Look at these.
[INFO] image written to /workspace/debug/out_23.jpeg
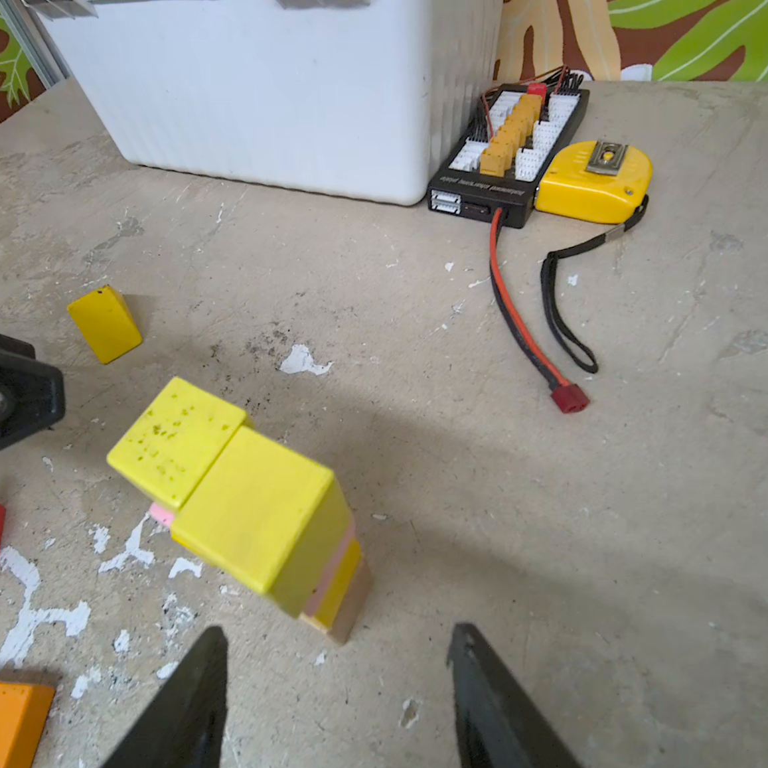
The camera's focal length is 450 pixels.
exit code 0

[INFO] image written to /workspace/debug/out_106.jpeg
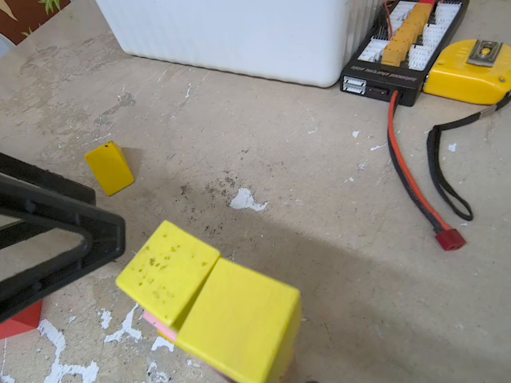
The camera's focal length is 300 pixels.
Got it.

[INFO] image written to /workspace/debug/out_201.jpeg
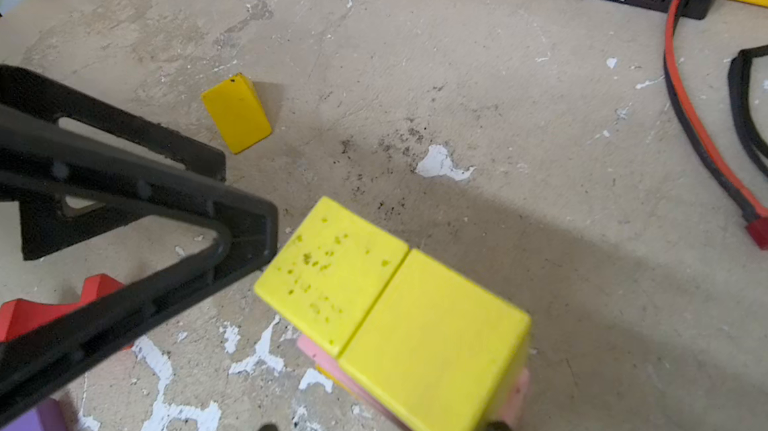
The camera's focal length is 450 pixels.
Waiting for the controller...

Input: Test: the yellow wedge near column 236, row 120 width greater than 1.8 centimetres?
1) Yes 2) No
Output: 1)
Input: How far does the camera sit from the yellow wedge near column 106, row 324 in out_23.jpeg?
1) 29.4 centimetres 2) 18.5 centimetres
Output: 1)
